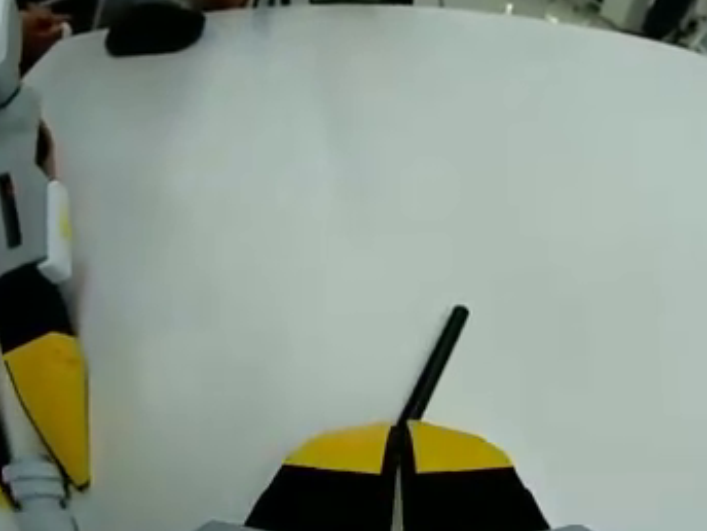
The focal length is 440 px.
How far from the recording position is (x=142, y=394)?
137mm

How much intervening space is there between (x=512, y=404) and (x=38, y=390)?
0.16 metres

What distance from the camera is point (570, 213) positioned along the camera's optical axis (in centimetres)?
20.8

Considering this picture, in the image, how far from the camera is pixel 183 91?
0.893 feet

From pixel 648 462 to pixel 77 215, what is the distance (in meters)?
0.28

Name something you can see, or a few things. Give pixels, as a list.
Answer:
- cable (436, 357)

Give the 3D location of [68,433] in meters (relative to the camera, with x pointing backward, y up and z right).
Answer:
(-0.110, -0.056, -0.090)

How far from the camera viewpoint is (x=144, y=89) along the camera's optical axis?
27.4cm

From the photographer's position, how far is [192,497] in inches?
4.58

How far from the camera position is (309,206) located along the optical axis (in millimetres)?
202

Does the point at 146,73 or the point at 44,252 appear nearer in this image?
the point at 44,252

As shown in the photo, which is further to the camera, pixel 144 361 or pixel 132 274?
pixel 132 274

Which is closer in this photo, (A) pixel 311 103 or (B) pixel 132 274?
(B) pixel 132 274

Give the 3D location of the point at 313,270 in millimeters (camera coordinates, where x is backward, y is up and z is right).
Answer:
(-178, -2, -16)

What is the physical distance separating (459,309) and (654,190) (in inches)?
6.85

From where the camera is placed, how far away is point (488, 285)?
0.577ft

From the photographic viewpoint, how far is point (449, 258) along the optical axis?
0.606ft

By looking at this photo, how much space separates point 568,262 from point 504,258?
3.3cm
